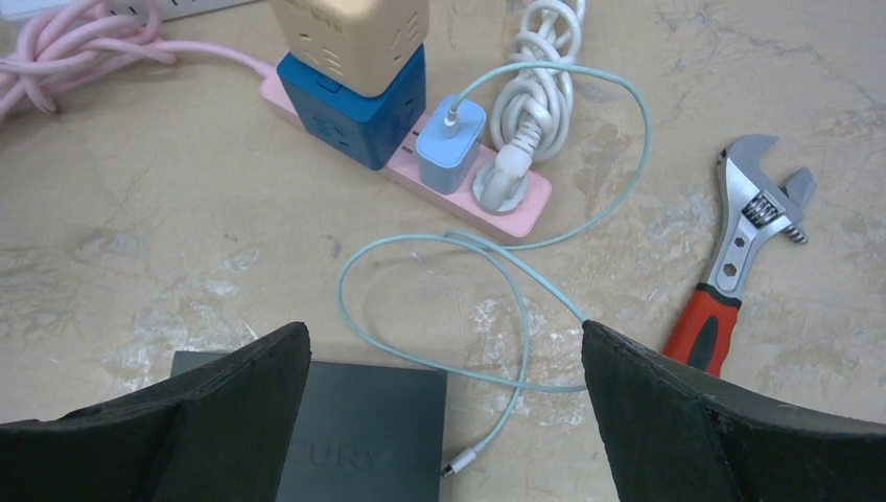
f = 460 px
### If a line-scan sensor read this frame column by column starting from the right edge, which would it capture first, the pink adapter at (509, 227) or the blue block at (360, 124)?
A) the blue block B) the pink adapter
B) the pink adapter

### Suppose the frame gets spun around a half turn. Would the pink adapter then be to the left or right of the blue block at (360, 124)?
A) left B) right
A) left

